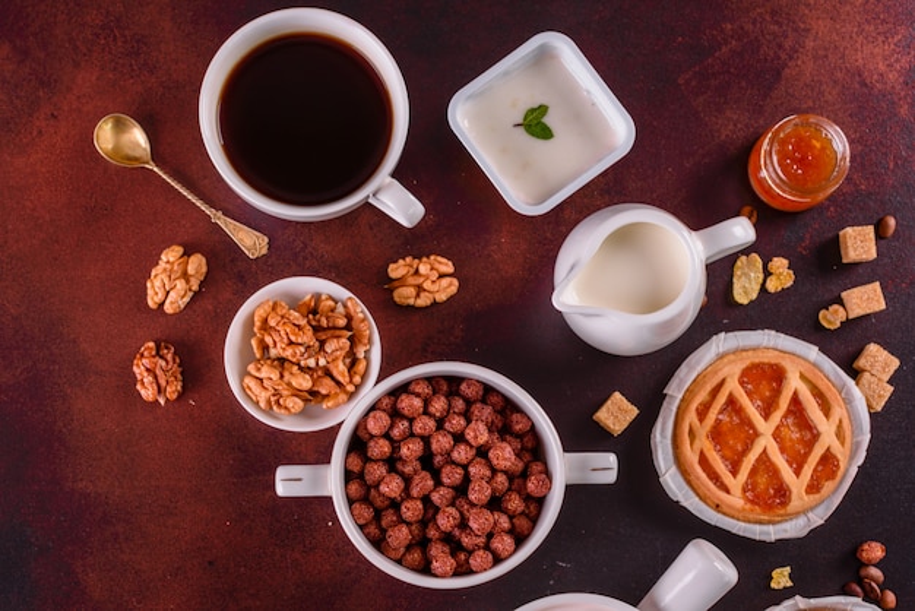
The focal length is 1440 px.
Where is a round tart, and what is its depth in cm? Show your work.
Location: (762, 436)
Edge pixels: (676, 420), (851, 452)
Span in the image = √((851 − 676)² + (452 − 420)²) = 178 px
Real span ≈ 8.2 cm
Distance from the camera = focal length × real span / span in the image = 1440 × 8.2 / 178 = 66.3 cm
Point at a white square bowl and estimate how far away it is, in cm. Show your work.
Location: (566, 116)
Edge pixels: (447, 111), (635, 135)
Span in the image = √((635 − 447)² + (135 − 111)²) = 190 px
Real span ≈ 8.5 cm
Distance from the camera = focal length × real span / span in the image = 1440 × 8.5 / 190 = 64.4 cm
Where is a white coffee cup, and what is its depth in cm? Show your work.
Location: (389, 78)
Edge pixels: (237, 31), (409, 224)
Span in the image = √((409 − 237)² + (224 − 31)²) = 259 px
Real span ≈ 11.2 cm
Distance from the camera = focal length × real span / span in the image = 1440 × 11.2 / 259 = 62.3 cm
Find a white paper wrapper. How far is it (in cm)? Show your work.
Location: (670, 415)
Edge pixels: (652, 436), (868, 427)
Span in the image = √((868 − 652)² + (436 − 427)²) = 216 px
Real span ≈ 10.1 cm
Distance from the camera = focal length × real span / span in the image = 1440 × 10.1 / 216 = 67.3 cm
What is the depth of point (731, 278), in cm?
67.5
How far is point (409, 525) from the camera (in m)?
0.625
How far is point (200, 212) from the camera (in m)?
0.670
